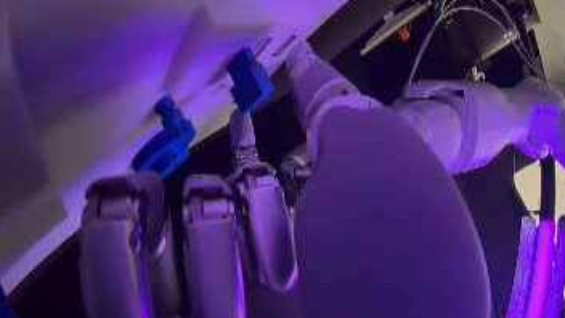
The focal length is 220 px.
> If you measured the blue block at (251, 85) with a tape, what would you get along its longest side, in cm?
3.0 cm
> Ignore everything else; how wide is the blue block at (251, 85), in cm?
2.2 cm
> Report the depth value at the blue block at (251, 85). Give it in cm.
11.8 cm
